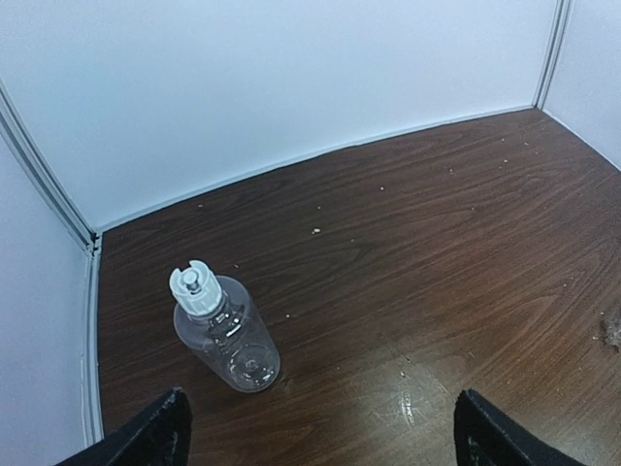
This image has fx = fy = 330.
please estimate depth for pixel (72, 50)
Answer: It's roughly 322 millimeters from the lens.
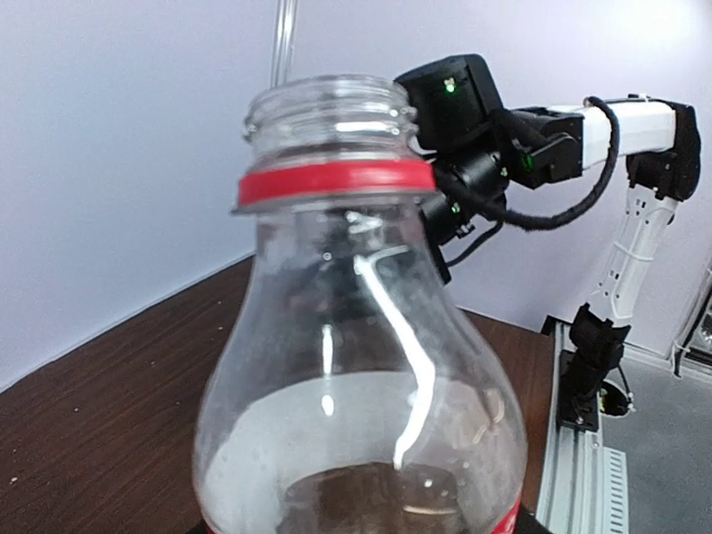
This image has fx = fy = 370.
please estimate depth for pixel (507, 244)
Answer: It's roughly 724 millimeters from the lens.
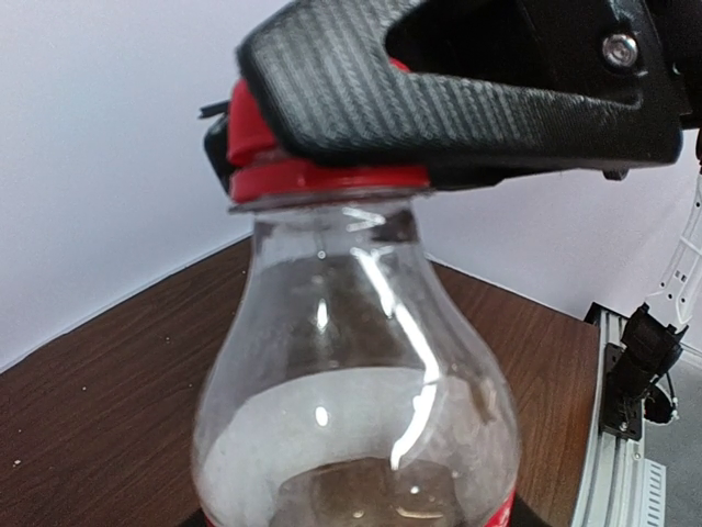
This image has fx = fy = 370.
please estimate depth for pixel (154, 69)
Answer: It's roughly 462 millimeters from the lens.
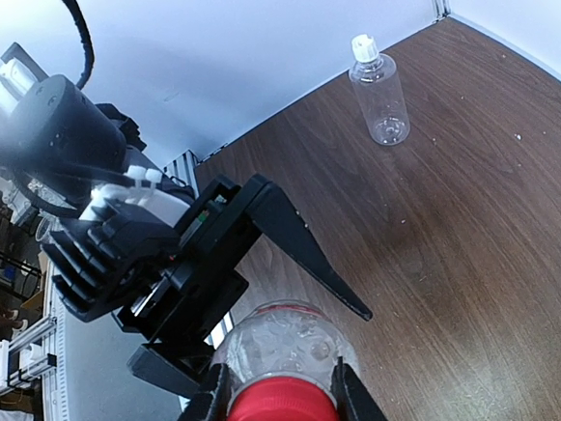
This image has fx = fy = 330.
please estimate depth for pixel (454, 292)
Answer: It's roughly 355 millimeters from the lens.
